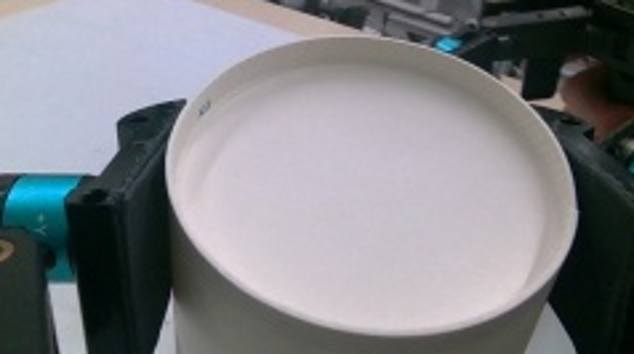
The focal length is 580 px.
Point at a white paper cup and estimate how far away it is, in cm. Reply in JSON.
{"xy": [371, 184], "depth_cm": 8.8}
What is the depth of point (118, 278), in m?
0.076
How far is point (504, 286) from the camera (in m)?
0.077
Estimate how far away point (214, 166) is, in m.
0.088
